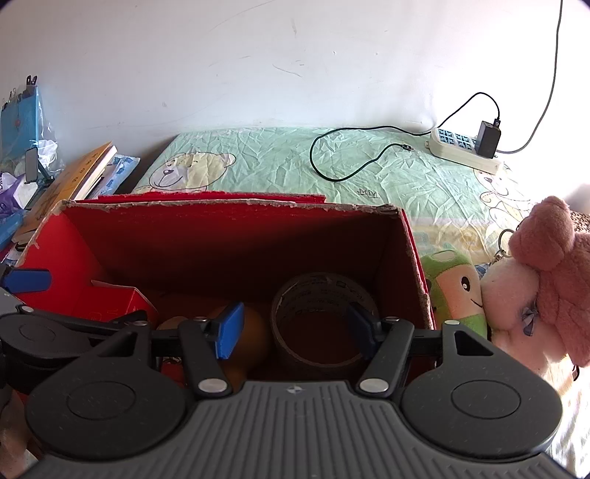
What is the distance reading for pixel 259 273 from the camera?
23.4cm

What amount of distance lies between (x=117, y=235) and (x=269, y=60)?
0.45 meters

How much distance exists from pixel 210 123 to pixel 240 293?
0.46 meters

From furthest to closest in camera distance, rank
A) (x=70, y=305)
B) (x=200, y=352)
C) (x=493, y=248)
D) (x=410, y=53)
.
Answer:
(x=410, y=53), (x=493, y=248), (x=70, y=305), (x=200, y=352)

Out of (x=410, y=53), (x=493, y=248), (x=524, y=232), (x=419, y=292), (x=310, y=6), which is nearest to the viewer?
(x=419, y=292)

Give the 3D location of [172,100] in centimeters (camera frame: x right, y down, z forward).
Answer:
(-27.6, -31.2, 52.0)

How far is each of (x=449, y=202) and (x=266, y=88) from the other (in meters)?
0.42

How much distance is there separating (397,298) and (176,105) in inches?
23.71

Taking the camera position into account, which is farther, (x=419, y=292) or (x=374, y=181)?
(x=374, y=181)

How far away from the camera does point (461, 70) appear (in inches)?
17.36

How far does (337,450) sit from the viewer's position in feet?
0.12

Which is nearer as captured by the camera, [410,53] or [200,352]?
[200,352]

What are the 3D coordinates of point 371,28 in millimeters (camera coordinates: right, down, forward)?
(148, -411, 406)

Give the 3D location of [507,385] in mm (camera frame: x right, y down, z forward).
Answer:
(53, 37, 45)

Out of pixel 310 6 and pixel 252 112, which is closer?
pixel 310 6

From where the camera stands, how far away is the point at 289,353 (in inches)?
6.95

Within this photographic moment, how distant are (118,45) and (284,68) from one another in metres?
0.39

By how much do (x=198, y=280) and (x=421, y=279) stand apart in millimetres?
199

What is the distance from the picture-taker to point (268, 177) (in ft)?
1.42

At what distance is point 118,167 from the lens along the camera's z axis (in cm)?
49.1

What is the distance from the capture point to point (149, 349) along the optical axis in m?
0.07

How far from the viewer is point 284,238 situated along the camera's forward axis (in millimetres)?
202

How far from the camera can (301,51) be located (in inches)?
17.88
